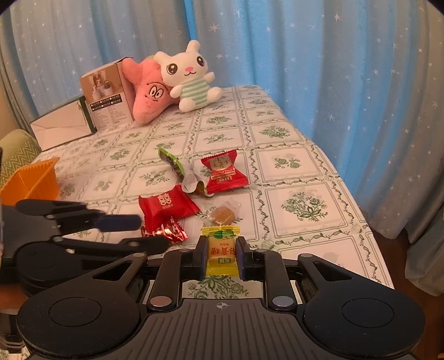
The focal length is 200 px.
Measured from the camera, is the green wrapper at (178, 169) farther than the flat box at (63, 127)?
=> no
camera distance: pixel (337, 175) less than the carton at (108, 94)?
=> yes
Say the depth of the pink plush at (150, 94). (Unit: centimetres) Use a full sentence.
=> The distance from the camera to the pink plush at (150, 94) is 49.6 cm.
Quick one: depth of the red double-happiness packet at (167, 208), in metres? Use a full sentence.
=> The red double-happiness packet at (167, 208) is at a depth of 0.228 m.
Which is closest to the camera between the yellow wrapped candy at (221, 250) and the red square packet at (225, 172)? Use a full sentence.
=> Between the red square packet at (225, 172) and the yellow wrapped candy at (221, 250), the nearer to the camera turns out to be the yellow wrapped candy.
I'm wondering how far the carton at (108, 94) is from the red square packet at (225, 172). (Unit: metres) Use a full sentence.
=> The distance from the red square packet at (225, 172) to the carton at (108, 94) is 0.456 m.
